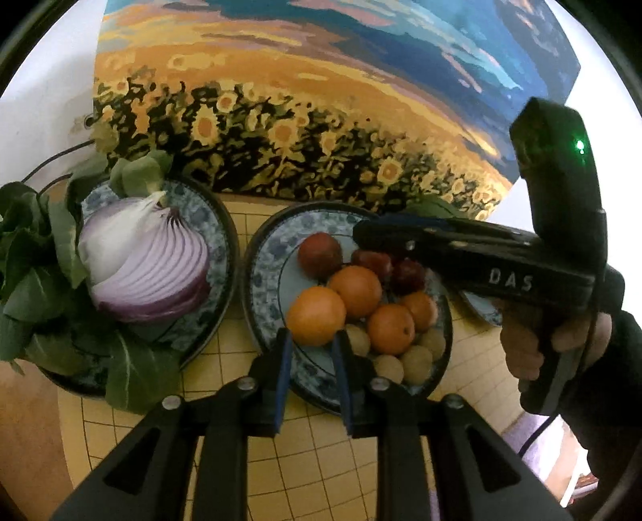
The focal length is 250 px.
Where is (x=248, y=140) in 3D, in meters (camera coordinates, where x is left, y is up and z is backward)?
(0.049, 0.105, -0.170)

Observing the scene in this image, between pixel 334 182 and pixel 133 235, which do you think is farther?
pixel 334 182

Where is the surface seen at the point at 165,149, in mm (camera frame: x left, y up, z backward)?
(117, 100, -155)

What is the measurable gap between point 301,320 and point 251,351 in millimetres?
39

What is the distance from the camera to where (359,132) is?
0.182 metres

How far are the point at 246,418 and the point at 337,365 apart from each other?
0.045 metres

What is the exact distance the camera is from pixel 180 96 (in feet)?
0.407

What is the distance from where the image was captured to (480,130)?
182mm

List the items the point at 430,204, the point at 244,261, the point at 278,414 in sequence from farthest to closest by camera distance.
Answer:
the point at 430,204
the point at 244,261
the point at 278,414

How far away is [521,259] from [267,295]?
0.458 ft

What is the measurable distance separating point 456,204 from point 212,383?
327 mm

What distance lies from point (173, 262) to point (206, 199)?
88 millimetres

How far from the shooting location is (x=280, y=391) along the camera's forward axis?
7.7cm

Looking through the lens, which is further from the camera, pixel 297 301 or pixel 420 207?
pixel 420 207

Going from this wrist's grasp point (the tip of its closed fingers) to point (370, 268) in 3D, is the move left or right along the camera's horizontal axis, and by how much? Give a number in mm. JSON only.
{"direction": "right", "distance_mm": 43}

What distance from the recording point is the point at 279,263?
17.2 centimetres

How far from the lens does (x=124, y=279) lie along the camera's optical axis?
0.083m

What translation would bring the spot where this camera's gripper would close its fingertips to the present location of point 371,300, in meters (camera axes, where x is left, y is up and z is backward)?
(-0.039, 0.018, -0.021)

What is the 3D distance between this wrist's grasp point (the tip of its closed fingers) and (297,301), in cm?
2.1

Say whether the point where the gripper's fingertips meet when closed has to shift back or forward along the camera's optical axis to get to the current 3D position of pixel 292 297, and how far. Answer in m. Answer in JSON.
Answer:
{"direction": "forward", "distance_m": 0.034}

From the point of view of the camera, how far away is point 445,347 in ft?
0.564

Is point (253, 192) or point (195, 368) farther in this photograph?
point (253, 192)

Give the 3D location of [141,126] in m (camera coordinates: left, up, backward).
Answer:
(0.131, 0.114, -0.131)

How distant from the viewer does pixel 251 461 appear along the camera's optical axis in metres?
0.105

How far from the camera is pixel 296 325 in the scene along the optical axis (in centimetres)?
13.3

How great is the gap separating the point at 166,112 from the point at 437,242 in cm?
19.9

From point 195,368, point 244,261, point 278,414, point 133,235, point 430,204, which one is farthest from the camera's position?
point 430,204
